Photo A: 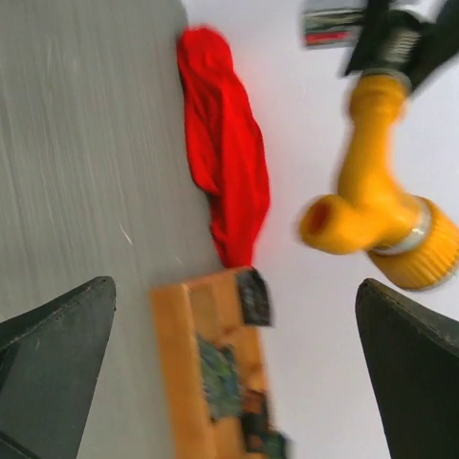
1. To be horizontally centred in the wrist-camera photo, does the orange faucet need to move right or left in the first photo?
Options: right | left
left
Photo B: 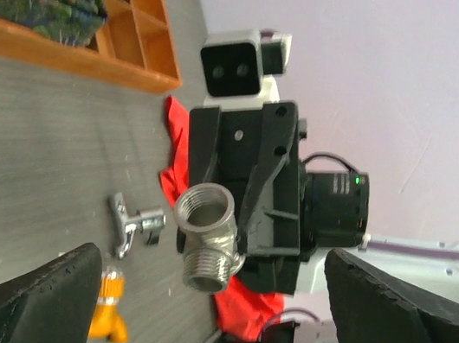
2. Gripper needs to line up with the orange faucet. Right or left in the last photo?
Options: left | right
left
